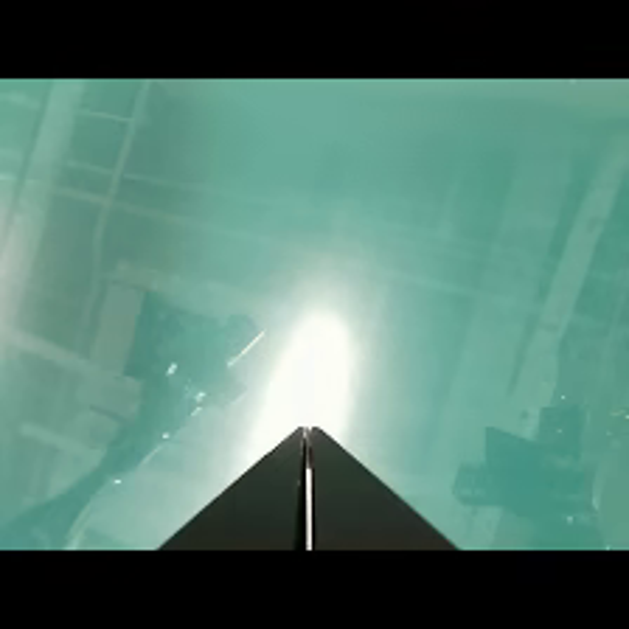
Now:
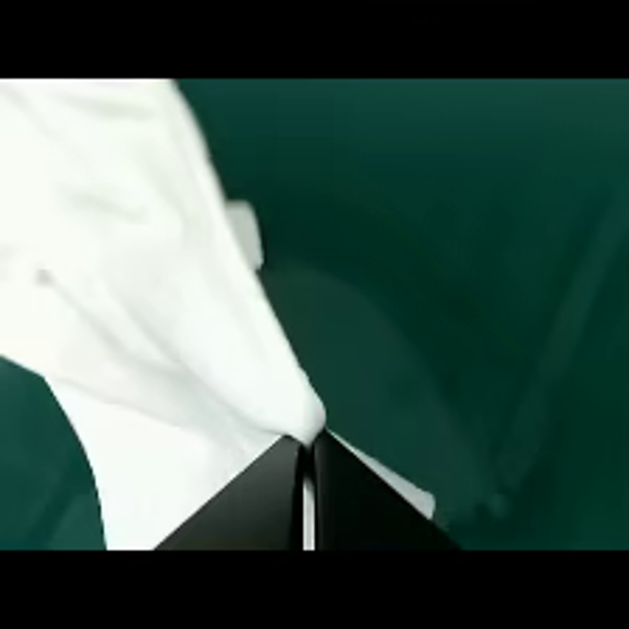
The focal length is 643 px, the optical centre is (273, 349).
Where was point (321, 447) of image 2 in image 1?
on the gripper
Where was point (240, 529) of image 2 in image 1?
on the gripper
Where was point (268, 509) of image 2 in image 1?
on the gripper
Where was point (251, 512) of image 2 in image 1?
on the gripper
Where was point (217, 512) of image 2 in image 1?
on the gripper
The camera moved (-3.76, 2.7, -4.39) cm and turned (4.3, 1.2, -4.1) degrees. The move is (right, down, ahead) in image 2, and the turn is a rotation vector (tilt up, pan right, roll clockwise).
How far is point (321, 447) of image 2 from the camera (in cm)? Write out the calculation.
Same point in image 1: it moves with the camera, so can't triangulate
Depth by eye ≈ 15.2 cm
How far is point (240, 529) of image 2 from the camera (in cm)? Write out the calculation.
Same point in image 1: it moves with the camera, so can't triangulate
Depth by eye ≈ 11.0 cm
